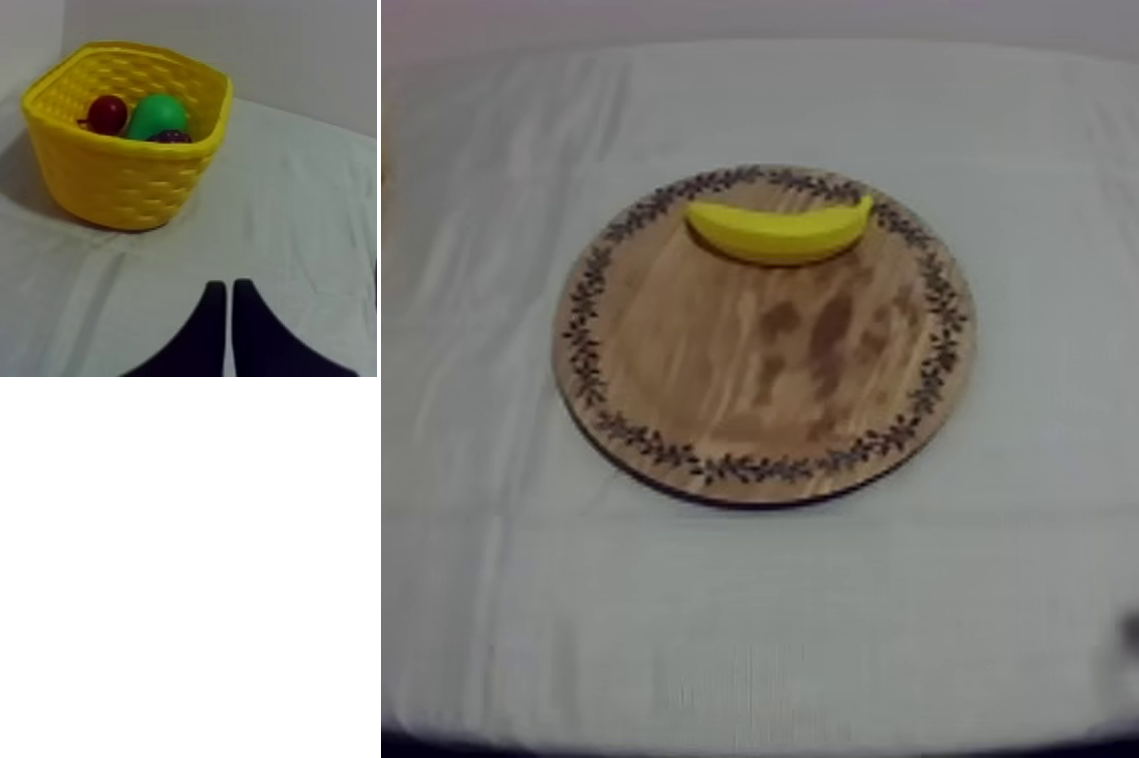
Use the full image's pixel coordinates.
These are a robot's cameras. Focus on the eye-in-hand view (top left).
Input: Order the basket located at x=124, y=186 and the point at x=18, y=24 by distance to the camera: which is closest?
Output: basket located at x=124, y=186
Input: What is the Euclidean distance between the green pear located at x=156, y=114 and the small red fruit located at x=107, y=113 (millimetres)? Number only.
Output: 65
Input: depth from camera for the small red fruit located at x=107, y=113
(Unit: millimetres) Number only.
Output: 450
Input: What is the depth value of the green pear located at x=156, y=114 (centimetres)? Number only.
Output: 42.8
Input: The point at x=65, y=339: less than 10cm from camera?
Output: No.
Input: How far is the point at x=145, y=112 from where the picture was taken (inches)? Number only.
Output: 17.0
